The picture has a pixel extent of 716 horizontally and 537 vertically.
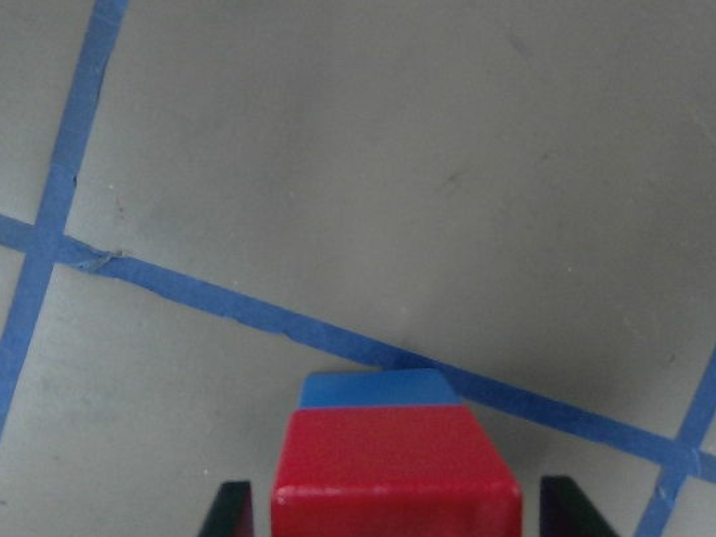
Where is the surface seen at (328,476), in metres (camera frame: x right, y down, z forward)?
(-0.006, 0.044, 0.130)

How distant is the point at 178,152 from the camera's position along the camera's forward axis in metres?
0.205

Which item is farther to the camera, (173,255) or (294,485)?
(173,255)

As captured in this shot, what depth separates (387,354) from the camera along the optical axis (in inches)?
8.44

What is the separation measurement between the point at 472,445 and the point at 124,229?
13.5 cm

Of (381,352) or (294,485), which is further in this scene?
(381,352)

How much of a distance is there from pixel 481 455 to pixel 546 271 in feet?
0.304

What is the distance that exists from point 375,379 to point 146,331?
3.17 inches

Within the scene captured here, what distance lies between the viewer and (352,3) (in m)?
0.202

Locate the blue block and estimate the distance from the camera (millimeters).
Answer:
(380, 387), 196 millimeters

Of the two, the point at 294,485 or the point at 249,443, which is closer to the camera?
the point at 294,485

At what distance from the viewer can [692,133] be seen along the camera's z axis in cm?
20.9

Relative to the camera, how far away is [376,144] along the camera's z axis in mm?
207

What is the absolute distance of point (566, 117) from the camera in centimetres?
20.7

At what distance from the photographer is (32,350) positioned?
211 millimetres

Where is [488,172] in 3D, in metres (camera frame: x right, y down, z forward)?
(0.044, -0.033, 0.209)

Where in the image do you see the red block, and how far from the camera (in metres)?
(393, 521), 0.125 metres

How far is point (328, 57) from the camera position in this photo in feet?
0.667

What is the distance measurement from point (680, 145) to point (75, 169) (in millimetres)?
204
